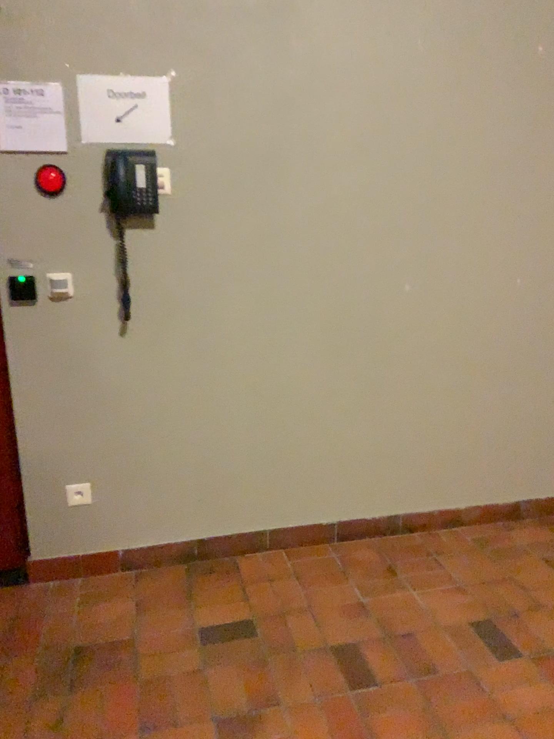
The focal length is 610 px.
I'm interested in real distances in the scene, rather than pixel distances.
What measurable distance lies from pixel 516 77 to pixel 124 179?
5.06 feet

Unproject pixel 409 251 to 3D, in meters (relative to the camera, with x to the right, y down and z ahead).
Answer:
(0.53, -0.44, 2.41)

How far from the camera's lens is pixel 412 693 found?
181cm

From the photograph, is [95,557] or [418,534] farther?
[418,534]

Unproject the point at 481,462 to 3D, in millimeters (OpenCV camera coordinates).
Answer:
(927, 452, 2744)

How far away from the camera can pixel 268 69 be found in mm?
2111

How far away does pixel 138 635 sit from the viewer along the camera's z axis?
2047 millimetres

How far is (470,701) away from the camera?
5.86 feet

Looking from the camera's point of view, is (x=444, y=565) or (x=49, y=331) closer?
(x=49, y=331)

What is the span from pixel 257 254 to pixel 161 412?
0.70 metres

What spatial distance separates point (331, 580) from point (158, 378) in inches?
40.2

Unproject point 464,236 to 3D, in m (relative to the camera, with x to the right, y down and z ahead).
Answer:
(0.76, -0.50, 2.45)

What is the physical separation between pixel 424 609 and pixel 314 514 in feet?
1.98

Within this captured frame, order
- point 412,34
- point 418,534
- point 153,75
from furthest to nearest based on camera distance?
point 418,534 → point 412,34 → point 153,75

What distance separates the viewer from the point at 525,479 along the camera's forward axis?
2826mm

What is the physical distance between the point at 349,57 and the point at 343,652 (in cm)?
203

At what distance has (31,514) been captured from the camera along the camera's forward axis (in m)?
2.32

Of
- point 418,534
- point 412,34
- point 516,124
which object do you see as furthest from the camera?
point 418,534

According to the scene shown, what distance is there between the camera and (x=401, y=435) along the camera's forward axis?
2.61 m

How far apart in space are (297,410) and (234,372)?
309 mm

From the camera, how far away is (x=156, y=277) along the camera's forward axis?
7.21 feet

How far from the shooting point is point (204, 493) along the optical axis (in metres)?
2.45

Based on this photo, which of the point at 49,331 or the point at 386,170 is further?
the point at 386,170
